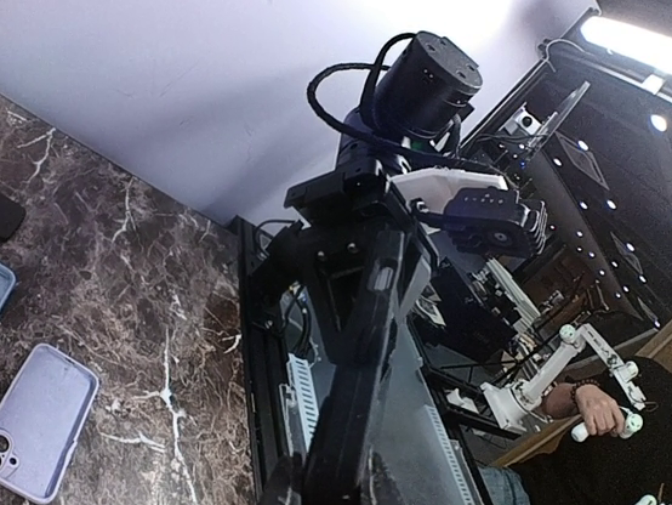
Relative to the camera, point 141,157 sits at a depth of 29in.
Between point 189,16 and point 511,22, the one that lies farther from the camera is point 511,22.
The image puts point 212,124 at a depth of 29in.
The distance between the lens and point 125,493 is 12in.
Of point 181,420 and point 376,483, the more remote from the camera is point 181,420.
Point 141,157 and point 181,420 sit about 21in from each other.
